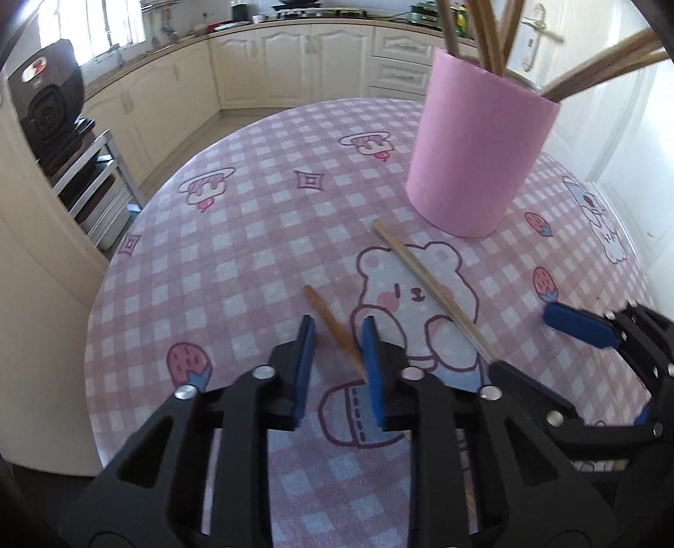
Between the spot at (x=424, y=376) and the darker chopstick @ (x=332, y=324), which is nearer the lens?
The spot at (x=424, y=376)
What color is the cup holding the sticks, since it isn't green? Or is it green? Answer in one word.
Pink
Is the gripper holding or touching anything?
The gripper's open jaws are around or near one of the thin brown sticks, but it doesn't clearly have a grip on it.
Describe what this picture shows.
A black and blue robot gripper reaches over a round table with a checked, cartoon-patterned cover, where two thin wooden sticks lie near a cup of more sticks, with a kitchen in the background.
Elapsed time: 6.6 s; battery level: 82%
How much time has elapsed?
6.6 s
